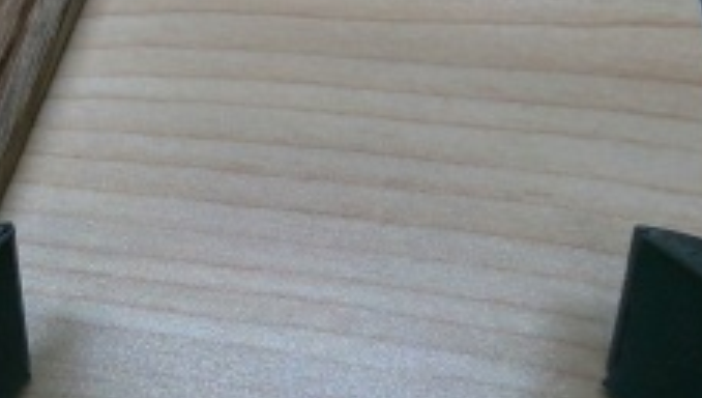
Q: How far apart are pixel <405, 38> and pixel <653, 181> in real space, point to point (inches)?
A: Approx. 2.0 inches
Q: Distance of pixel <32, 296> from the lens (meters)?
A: Approx. 0.098 meters
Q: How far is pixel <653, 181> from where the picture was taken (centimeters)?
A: Approx. 12.4 centimeters
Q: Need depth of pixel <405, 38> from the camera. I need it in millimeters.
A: Approx. 133 millimeters
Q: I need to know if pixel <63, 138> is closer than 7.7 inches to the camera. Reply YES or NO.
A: YES
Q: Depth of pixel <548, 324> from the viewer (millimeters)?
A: Approx. 108 millimeters
